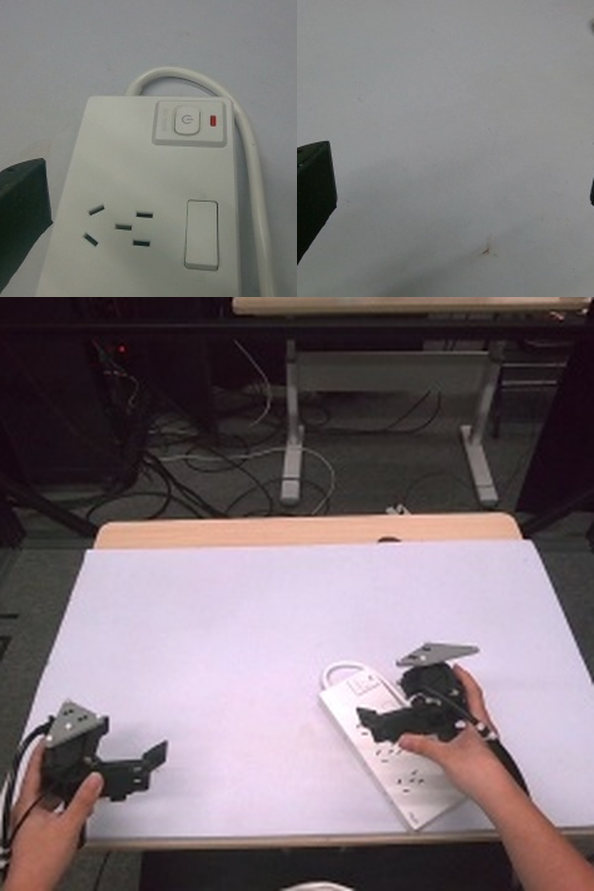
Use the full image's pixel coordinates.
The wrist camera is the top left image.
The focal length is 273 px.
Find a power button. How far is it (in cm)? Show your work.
Pixel: (187, 119)
Edges: (174, 120), (199, 120)
Span in the image = 199 - 174 = 25 px
True span ≈ 1.3 cm
Depth = focal length · true span / span in the image = 273 · 1.3 / 25 = 14.2 cm
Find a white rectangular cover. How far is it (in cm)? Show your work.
Pixel: (202, 233)
Edges: (201, 201), (201, 267)
Span in the image = 267 - 201 = 66 px
True span ≈ 2.8 cm
Depth = focal length · true span / span in the image = 273 · 2.8 / 66 = 11.6 cm
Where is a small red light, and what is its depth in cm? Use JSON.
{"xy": [213, 120], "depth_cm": 14.3}
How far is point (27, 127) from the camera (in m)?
0.187
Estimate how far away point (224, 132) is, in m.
0.140
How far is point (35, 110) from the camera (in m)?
0.194
